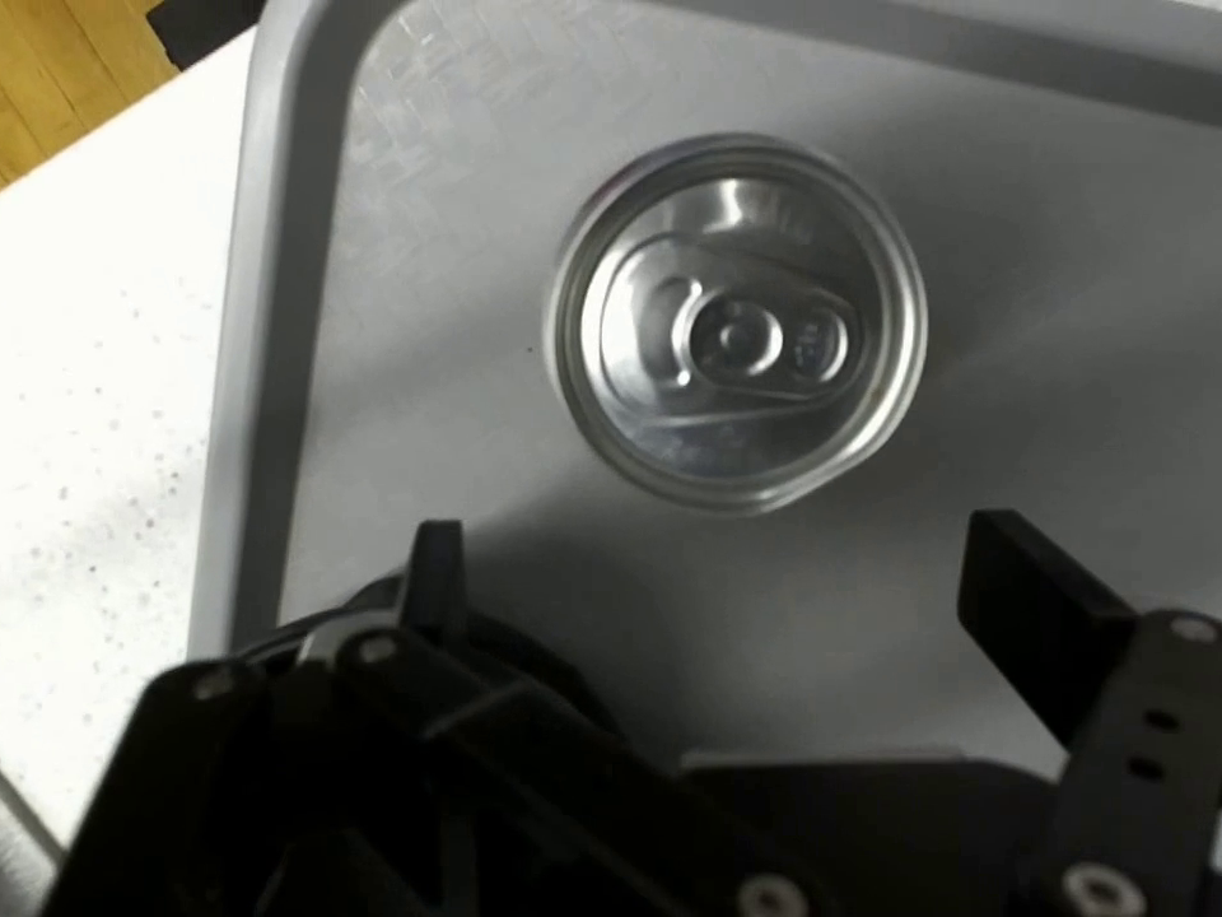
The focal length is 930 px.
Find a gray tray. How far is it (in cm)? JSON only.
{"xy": [1094, 142], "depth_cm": 22.3}
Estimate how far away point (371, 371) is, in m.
0.244
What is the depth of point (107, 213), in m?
0.237
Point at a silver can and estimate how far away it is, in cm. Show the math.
Location: (737, 320)
Opposite edges: (682, 504), (795, 146)
Span in the image = √((795 − 682)² + (504 − 146)²) = 375 px
Actual span ≈ 5.4 cm
Distance from the camera = focal length × actual span / span in the image = 930 × 5.4 / 375 = 13.4 cm
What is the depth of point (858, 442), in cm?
13.8
